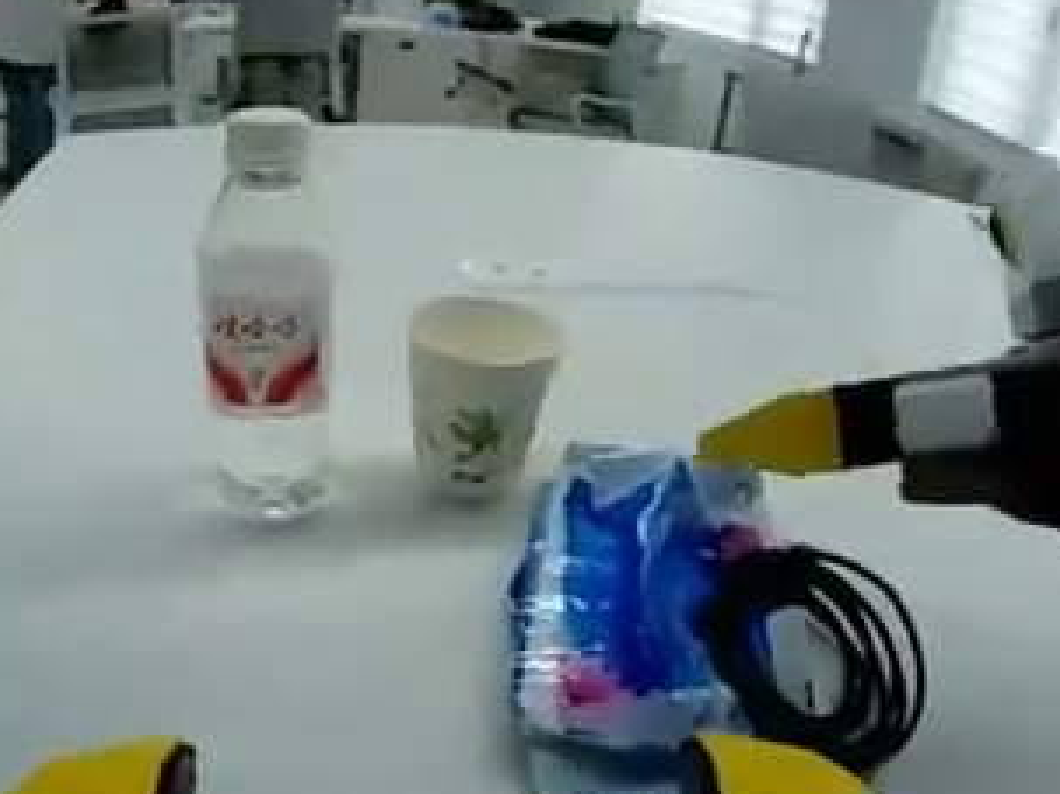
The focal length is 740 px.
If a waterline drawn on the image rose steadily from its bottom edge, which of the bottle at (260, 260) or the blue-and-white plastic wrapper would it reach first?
the blue-and-white plastic wrapper

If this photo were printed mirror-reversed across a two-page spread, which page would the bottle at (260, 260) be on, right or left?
right

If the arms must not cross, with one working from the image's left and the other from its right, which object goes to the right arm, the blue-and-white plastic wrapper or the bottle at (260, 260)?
the blue-and-white plastic wrapper

